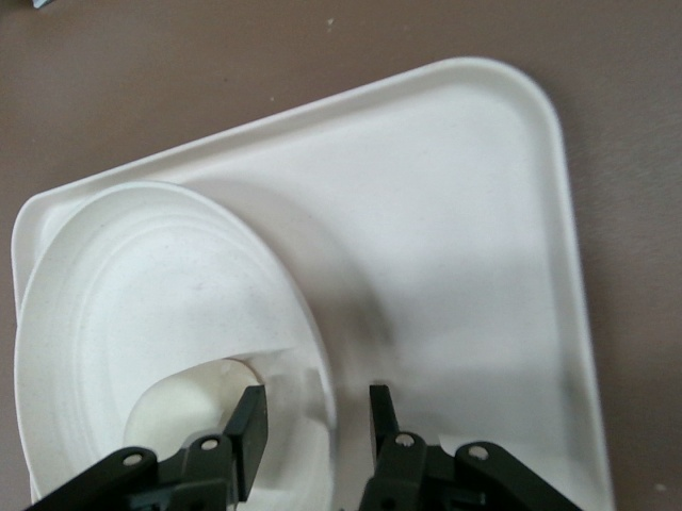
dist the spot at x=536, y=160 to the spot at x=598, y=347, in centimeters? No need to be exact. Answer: The distance is about 7 centimeters.
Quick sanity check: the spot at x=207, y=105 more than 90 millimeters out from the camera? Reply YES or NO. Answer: YES
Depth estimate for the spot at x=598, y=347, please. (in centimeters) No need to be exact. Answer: Estimated at 13 centimeters.
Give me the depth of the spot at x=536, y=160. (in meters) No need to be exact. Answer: Somewhere near 0.14 meters.
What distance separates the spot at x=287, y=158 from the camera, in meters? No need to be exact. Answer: 0.18 meters or so.
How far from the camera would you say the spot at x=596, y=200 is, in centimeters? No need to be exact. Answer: 13 centimeters from the camera.
